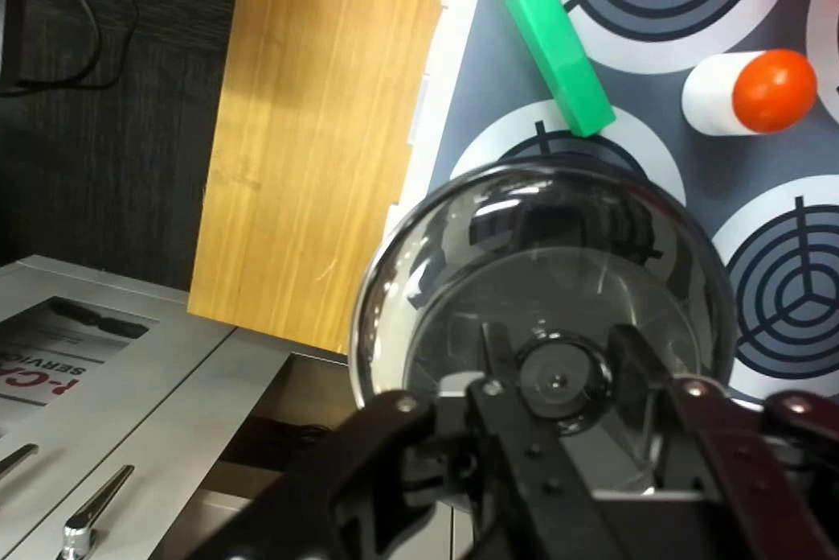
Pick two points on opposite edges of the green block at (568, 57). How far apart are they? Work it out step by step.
Physical span ≈ 1.9 cm
Edge pixels: (540, 71), (584, 50)
Span in the image = √((584 − 540)² + (71 − 50)²) = 49 px
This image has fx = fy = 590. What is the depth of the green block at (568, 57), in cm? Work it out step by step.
Depth = focal length × physical span / span in the image = 590 × 1.9 / 49 = 22.9 cm
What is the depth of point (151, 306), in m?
1.082
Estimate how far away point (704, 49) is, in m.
0.261
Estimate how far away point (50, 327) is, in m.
1.043
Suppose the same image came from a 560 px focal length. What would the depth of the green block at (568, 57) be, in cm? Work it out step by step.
Depth = focal length × physical span / span in the image = 560 × 1.9 / 49 = 21.7 cm
